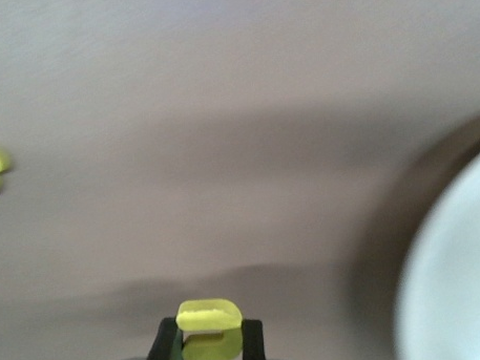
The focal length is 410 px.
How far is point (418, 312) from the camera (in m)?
0.195
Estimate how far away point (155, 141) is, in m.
0.182
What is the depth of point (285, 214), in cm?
19.5
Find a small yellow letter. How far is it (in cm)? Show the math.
Pixel: (208, 315)
Endpoints: (180, 330), (242, 330)
Size in the image = 242 - 180 = 62 px
Physical size ≈ 2.3 cm
Depth = focal length × physical size / size in the image = 410 × 2.3 / 62 = 15.2 cm
